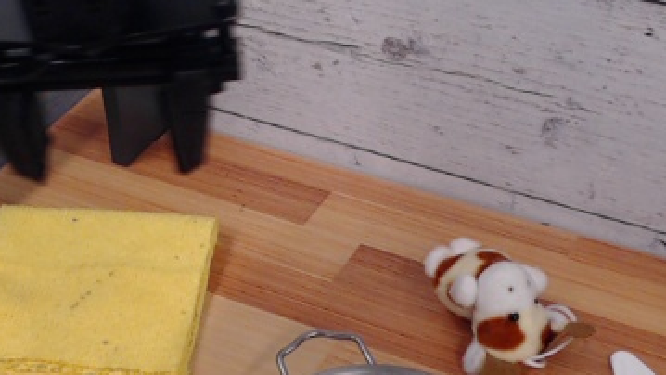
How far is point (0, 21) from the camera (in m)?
0.366
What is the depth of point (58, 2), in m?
0.348
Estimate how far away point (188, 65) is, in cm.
37.5
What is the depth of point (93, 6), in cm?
35.0
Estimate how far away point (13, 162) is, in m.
0.406
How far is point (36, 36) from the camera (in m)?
0.359
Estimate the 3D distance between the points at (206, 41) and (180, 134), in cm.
3.4
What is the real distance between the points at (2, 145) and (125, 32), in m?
0.067
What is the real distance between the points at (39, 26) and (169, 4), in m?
0.043
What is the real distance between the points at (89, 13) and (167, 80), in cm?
3.5
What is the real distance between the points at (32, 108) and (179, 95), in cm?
6.4
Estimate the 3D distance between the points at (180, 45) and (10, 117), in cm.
6.4
